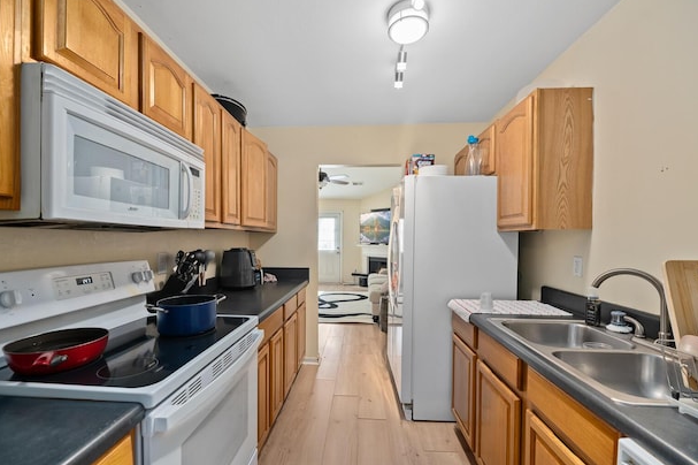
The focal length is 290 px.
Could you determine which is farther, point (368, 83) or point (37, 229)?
point (368, 83)

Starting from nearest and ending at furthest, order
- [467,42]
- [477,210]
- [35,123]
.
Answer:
[35,123], [467,42], [477,210]

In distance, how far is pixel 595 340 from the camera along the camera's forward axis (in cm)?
142

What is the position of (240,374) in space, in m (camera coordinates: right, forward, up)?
(-0.45, 1.23, -0.59)

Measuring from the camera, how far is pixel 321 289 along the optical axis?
7221 millimetres

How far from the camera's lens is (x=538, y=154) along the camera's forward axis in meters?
1.61

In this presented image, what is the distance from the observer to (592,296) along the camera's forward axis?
1436mm

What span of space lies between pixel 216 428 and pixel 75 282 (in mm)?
772

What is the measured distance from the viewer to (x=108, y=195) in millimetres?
943

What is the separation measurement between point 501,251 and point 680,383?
4.41ft

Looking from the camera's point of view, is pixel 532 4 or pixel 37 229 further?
pixel 532 4

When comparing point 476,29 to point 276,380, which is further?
point 276,380

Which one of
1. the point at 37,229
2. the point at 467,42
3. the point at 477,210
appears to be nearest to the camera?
the point at 37,229

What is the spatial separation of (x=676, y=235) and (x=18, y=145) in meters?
2.21

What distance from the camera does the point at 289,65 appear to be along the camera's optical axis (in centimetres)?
195

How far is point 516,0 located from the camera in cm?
141

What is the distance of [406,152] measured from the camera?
2922 mm

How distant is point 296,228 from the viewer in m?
3.02

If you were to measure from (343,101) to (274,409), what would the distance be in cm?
233

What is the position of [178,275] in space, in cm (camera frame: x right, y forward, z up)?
(-101, 172, -25)

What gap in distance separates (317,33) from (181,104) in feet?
2.74

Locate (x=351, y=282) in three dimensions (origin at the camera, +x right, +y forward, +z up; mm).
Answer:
(48, 7942, -1344)

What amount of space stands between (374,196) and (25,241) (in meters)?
6.82
